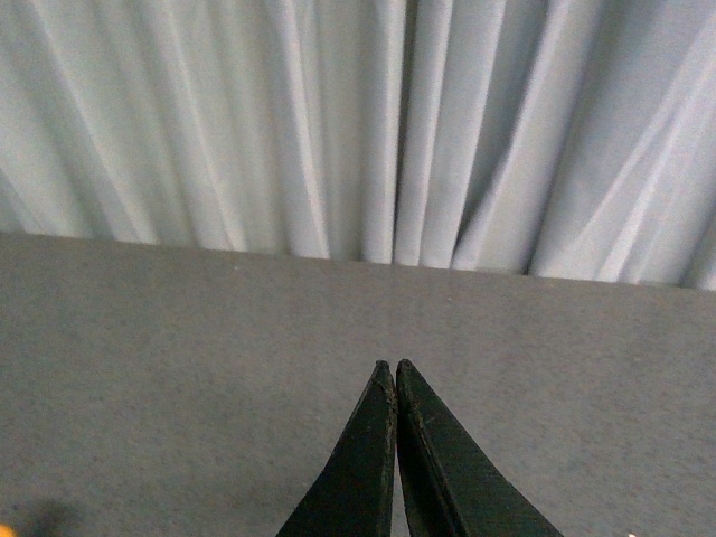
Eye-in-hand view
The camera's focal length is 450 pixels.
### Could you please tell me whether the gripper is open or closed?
The gripper looks closed, with its two dark fingers together or nearly touching at the tips.

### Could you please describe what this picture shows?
The picture shows a dark two-fingered gripper pointing over a mostly bare grey surface towards pale, draped curtains, with a small bit of something orange at the bottom-left corner.

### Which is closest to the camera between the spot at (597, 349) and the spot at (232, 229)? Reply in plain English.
Of the spot at (597, 349) and the spot at (232, 229), the camera is closer to the spot at (597, 349).

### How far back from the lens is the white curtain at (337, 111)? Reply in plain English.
The white curtain at (337, 111) sits 19.3 inches from the camera.

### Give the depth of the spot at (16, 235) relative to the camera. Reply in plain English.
Seen from the camera, the spot at (16, 235) lies at a depth of 26.6 inches.

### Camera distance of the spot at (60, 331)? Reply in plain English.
The spot at (60, 331) sits 19.3 inches from the camera.

